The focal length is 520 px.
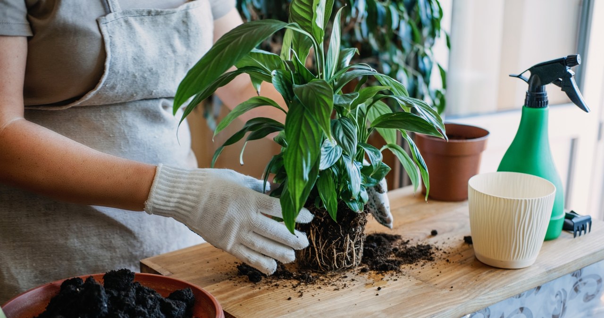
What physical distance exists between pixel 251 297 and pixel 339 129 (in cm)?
30

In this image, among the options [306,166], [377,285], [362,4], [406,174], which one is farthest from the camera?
[406,174]

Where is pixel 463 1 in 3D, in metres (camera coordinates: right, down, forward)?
(0.65, -0.63, 2.08)

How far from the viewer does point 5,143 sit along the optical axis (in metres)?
0.85

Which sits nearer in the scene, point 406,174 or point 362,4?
point 362,4

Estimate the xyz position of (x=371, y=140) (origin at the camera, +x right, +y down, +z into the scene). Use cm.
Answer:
(30, -8, 220)

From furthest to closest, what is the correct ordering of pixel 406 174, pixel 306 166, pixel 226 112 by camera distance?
1. pixel 226 112
2. pixel 406 174
3. pixel 306 166

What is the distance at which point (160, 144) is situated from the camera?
1.15 m

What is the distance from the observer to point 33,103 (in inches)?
39.7

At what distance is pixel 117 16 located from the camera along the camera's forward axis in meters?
1.00

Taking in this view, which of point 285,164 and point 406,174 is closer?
point 285,164

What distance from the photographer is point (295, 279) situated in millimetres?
880

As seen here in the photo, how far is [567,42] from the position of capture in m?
2.23

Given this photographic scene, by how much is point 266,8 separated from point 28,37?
3.17 feet

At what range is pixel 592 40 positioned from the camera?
85.3 inches

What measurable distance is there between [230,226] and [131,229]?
1.21ft

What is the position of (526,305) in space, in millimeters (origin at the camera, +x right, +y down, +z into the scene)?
(394, 258, 907)

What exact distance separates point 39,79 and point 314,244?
1.97 ft

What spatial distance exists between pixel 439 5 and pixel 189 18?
1.02m

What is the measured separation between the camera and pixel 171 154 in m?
1.17

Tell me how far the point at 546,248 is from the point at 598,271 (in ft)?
0.41

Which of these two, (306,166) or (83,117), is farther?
(83,117)

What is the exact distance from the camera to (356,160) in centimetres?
88
